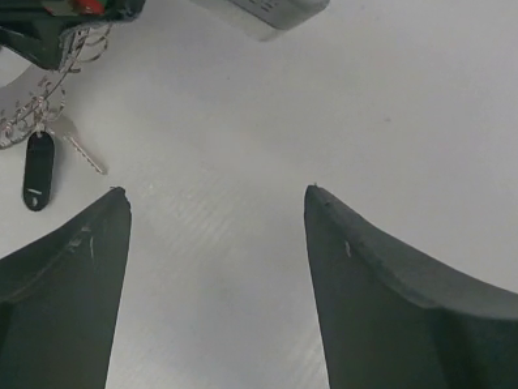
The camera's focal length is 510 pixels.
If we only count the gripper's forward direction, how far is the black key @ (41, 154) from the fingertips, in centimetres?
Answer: About 10 centimetres along the axis.
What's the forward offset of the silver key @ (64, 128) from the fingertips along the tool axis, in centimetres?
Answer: 12 centimetres along the approach axis.
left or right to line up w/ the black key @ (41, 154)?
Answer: Left.
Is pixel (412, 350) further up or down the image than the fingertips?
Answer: Pixel (412, 350) is further down in the image.
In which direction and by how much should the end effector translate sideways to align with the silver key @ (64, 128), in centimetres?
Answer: Roughly 9 centimetres left for the silver key @ (64, 128).
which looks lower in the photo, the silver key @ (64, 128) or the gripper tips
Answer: In the photo, the gripper tips appear lower than the silver key @ (64, 128).
